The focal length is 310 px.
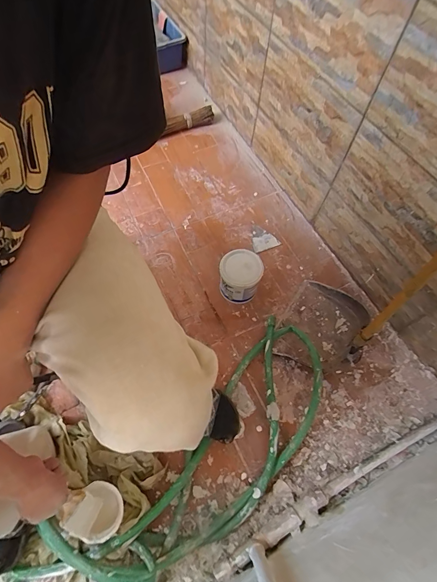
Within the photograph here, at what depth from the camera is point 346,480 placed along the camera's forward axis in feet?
2.130

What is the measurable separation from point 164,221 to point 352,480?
0.855m

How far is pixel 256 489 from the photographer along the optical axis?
657 millimetres

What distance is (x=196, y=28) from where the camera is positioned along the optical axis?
1.241 meters

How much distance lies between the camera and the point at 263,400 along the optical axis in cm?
77.6

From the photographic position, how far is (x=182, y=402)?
0.980ft

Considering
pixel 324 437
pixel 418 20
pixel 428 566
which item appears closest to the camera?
pixel 428 566

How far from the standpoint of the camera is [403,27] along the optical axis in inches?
22.77

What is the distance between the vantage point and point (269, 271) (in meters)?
0.947

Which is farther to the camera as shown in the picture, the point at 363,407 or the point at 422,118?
the point at 363,407

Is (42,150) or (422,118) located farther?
(422,118)

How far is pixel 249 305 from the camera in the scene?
35.25 inches

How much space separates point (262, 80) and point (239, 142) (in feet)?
0.822

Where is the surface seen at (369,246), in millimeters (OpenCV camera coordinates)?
(408, -119, 856)

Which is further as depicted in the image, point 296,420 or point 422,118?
point 296,420

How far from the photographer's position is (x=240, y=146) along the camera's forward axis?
3.971 feet

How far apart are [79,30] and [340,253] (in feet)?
2.867

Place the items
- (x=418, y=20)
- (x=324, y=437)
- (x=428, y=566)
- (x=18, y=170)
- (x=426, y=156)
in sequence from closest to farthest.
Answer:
(x=18, y=170) < (x=428, y=566) < (x=418, y=20) < (x=426, y=156) < (x=324, y=437)

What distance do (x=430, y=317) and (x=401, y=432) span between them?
28.4 cm

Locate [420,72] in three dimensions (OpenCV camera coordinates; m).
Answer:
(0.367, -0.398, 0.583)

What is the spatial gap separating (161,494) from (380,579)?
0.450 meters

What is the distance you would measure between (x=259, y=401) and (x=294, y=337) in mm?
190

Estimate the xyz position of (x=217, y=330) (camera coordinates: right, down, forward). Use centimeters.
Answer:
(-0.3, 10.7, 85.1)
